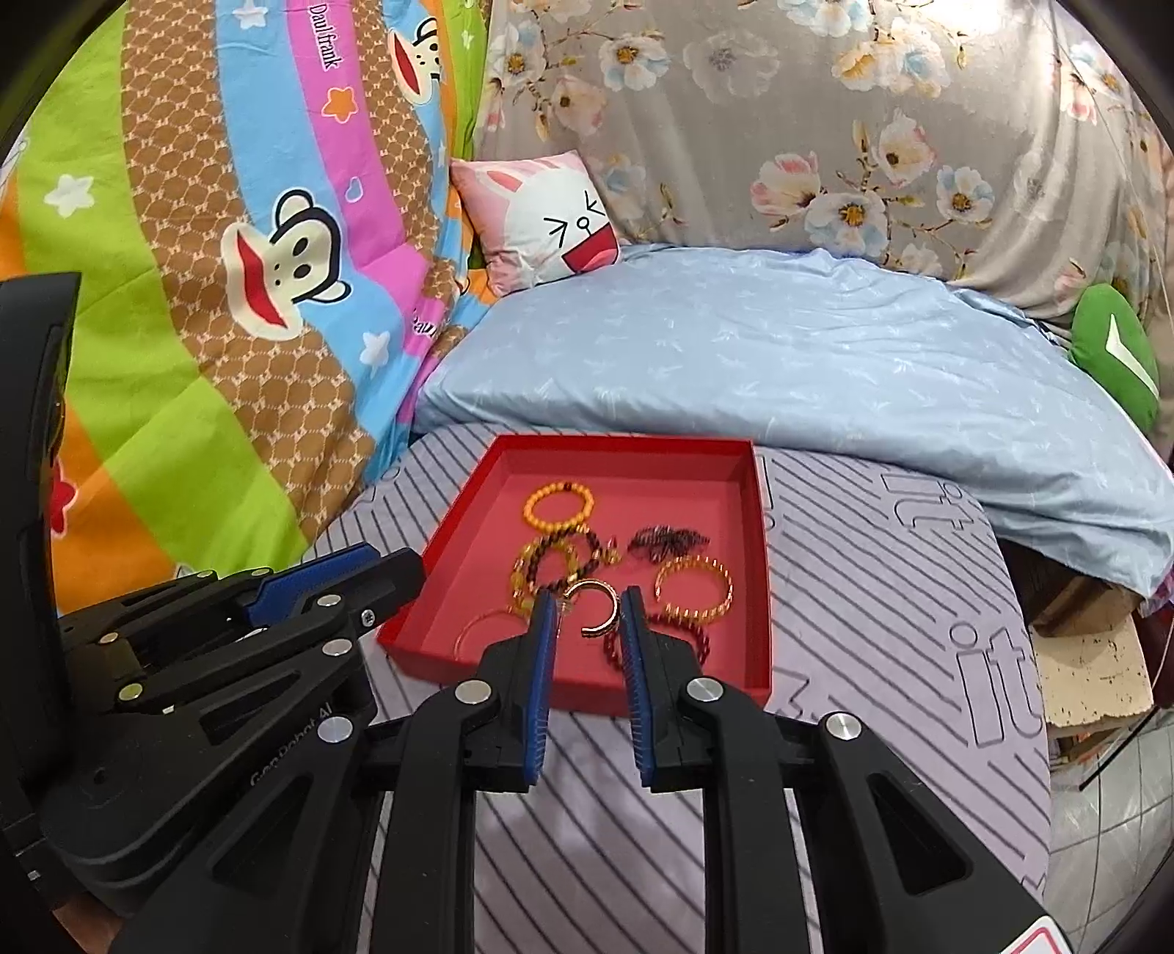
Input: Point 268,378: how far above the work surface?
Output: 16.4 centimeters
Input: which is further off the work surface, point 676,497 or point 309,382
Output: Point 309,382
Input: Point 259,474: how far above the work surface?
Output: 8.5 centimeters
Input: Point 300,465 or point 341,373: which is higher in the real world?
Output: Point 341,373
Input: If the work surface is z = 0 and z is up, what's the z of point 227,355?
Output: 20.8 centimeters
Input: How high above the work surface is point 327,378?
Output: 12.7 centimeters
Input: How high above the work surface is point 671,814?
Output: 0.0 centimeters
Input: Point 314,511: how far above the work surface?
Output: 2.3 centimeters
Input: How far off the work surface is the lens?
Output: 27.4 centimeters
